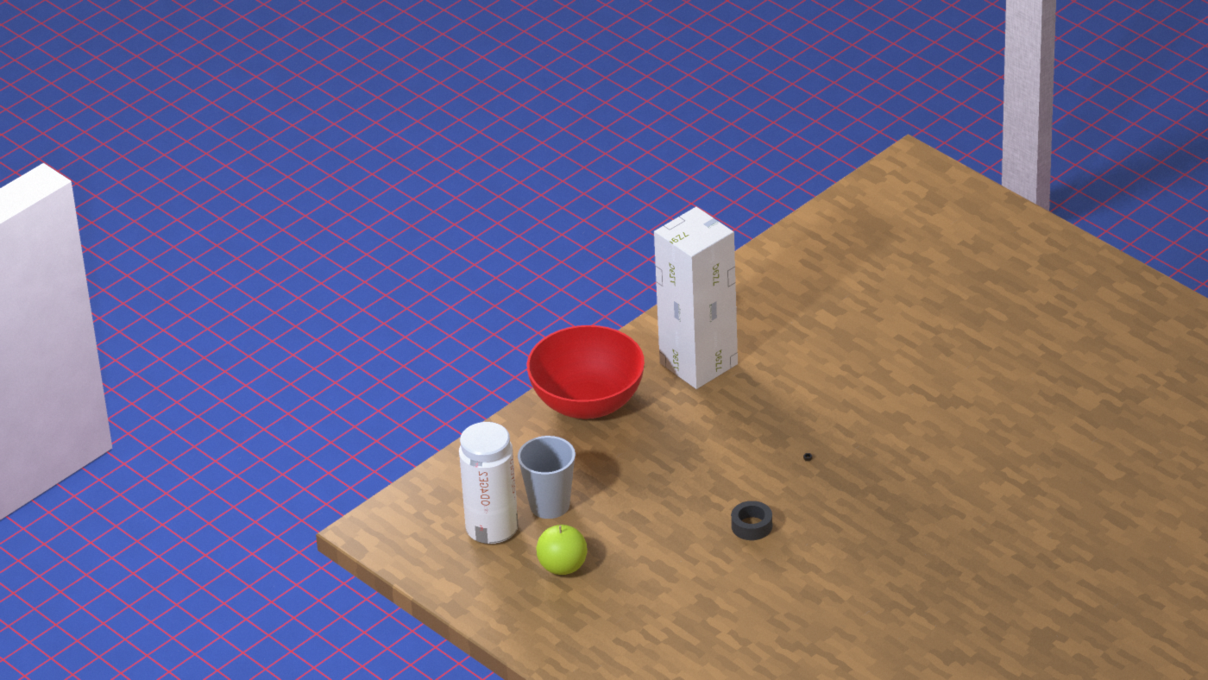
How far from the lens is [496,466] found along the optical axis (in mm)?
5014

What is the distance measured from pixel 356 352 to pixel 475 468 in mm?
1832

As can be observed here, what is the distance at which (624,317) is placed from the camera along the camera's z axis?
22.523 feet

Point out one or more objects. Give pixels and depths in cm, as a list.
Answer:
- bowl (586, 370): 531.7 cm
- jar (488, 482): 502.7 cm

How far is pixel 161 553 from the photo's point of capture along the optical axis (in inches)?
255.32

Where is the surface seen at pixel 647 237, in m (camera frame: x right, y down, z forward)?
(0.071, -0.167, 7.017)

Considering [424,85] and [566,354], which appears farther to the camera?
[424,85]

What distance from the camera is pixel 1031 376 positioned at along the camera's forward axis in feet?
17.349

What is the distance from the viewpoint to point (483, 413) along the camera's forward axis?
6.700 metres

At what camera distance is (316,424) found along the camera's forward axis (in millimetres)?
6697

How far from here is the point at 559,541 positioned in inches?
197.55

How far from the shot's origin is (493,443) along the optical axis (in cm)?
501.3

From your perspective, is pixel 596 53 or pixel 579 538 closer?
pixel 579 538

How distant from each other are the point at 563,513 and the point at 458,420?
1.573 metres

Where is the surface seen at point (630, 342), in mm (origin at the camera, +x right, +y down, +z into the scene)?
(32, 3, 5284)

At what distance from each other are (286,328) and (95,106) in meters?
0.708

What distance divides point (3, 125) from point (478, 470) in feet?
8.274

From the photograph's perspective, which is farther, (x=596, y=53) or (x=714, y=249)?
(x=596, y=53)
